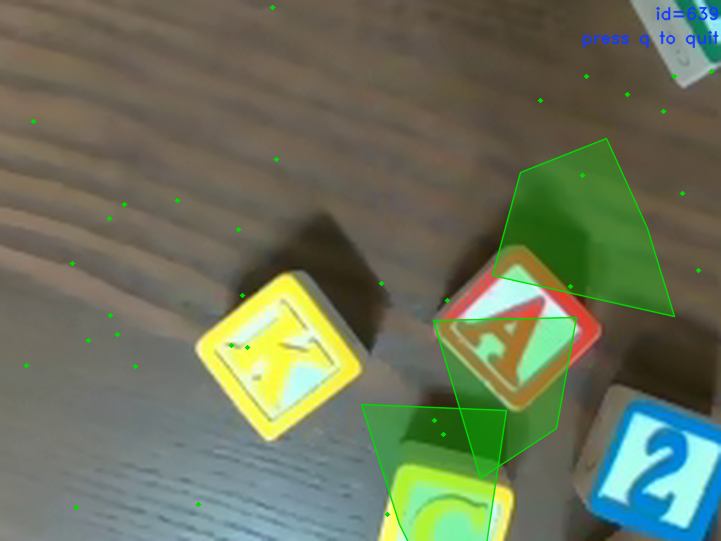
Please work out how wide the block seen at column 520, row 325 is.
~0.031 m

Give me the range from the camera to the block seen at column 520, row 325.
~0.243 m

